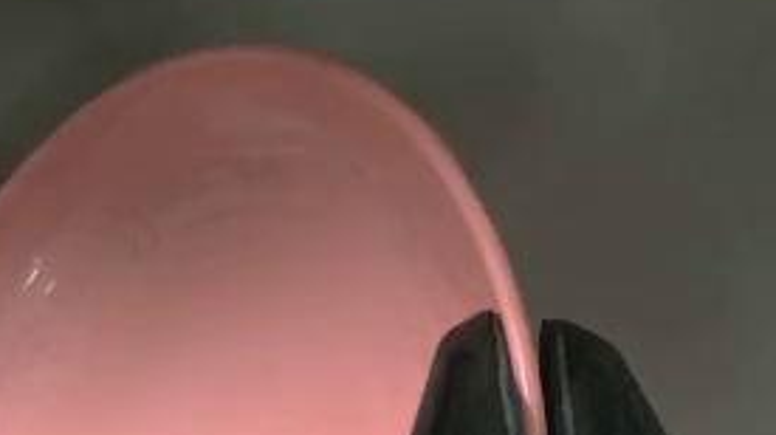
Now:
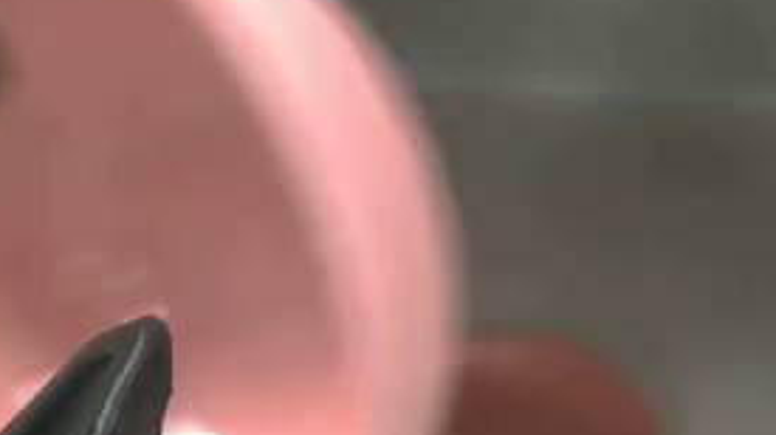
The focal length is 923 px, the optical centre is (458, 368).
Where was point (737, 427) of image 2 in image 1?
out of view
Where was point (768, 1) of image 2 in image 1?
out of view
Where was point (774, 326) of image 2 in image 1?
out of view
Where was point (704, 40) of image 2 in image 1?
out of view
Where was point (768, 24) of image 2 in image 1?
out of view
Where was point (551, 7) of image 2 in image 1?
out of view
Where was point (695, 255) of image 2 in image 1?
out of view
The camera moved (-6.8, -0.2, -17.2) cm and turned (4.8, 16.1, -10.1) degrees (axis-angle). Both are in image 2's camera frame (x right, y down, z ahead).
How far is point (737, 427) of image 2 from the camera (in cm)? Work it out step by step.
Match in image 1: out of view, so can't triangulate
Depth ≈ 47.9 cm
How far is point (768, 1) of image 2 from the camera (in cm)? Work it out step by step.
Match in image 1: out of view, so can't triangulate
Depth ≈ 66.4 cm
